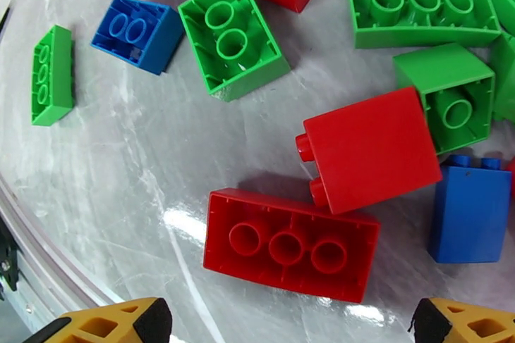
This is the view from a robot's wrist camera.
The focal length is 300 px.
1. If the camera photo were rotated 360 degrees, which side of the square red brick near (x=374, y=149) would the long red brick near (x=290, y=244) appear on: right or left?
Options: left | right
left
2. If a robot sorting these two by position mixed up its rule and ordered them right-to-left instead of left-to-right, which comes first, the square red brick near (x=374, y=149) or the long red brick near (x=290, y=244)?
Options: the square red brick | the long red brick
the square red brick
3. Rotating the picture 90 degrees counterclockwise, which would sit farther right, the long red brick near (x=290, y=244) or the square red brick near (x=374, y=149)?
Options: the square red brick | the long red brick
the long red brick
